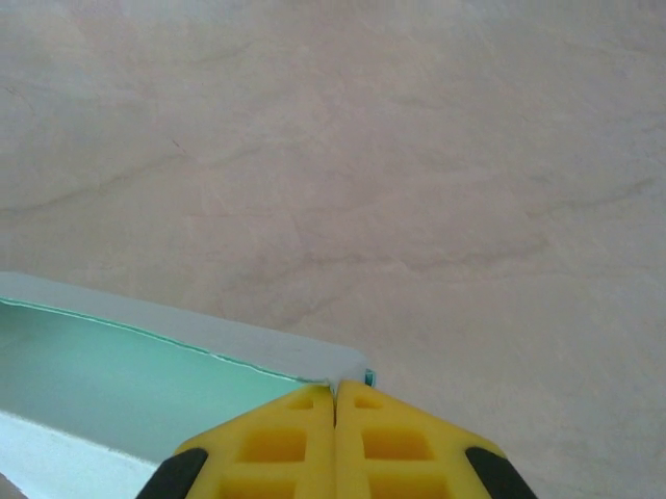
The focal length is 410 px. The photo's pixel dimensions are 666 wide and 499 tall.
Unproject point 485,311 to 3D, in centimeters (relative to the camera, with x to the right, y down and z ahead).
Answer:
(9.2, 3.5, 23.9)

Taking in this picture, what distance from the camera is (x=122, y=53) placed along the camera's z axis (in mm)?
396

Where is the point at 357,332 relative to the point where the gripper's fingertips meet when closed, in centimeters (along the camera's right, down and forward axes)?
(1.6, 1.2, 14.5)

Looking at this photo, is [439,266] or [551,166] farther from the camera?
[551,166]

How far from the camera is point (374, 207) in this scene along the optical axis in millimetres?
283

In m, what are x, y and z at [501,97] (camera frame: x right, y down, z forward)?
(0.141, -0.126, 0.332)

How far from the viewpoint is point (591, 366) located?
0.220 metres

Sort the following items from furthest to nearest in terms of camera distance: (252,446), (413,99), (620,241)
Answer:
1. (413,99)
2. (620,241)
3. (252,446)

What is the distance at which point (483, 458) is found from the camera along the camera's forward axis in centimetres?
6.0

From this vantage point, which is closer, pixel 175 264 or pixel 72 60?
pixel 175 264

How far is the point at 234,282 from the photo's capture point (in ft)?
0.851

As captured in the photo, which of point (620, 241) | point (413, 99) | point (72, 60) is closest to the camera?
point (620, 241)

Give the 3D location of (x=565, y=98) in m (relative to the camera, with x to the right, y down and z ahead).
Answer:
(0.192, -0.123, 0.327)

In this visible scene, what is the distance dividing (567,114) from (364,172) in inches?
6.67

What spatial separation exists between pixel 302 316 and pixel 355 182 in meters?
0.108

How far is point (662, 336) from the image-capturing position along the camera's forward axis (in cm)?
22.5

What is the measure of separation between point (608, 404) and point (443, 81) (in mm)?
267

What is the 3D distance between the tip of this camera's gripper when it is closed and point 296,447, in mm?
22

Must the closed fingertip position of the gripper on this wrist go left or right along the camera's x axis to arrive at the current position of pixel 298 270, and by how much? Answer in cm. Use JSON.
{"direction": "left", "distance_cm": 2.1}

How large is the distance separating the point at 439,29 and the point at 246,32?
0.615 ft

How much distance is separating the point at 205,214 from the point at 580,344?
0.248 meters

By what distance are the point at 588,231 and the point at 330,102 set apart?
0.215 m

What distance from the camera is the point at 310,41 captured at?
0.387m

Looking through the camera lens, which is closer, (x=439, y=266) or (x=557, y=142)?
(x=439, y=266)

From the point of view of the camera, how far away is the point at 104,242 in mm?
281

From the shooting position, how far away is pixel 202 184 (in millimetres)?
303

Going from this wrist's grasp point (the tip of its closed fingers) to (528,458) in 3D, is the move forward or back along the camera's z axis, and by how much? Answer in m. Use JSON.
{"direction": "forward", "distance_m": 0.106}
